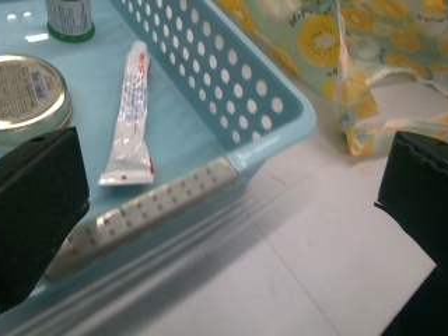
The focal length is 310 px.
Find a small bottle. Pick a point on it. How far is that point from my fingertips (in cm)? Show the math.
Where the fingertips would meet: pixel (226, 154), depth ≈ 10.8 cm
Small bottle: pixel (72, 27), depth ≈ 25.2 cm
Forward = object depth - fingertip depth = 25.2 - 10.8 = 14.4 cm
Right of the fingertips ≈ -12.2 cm
Down from the fingertips ≈ -11.3 cm
Straight-line distance = sqrt(forward^2 + right^2 + down^2) = sqrt(14.4^2 + (-12.2)^2 + (-11.3)^2) = 22.0 cm
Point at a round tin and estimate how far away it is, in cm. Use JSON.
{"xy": [9, 102], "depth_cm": 19.2}
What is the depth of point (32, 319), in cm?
15.7
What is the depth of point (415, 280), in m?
0.217
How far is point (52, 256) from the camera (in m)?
0.071
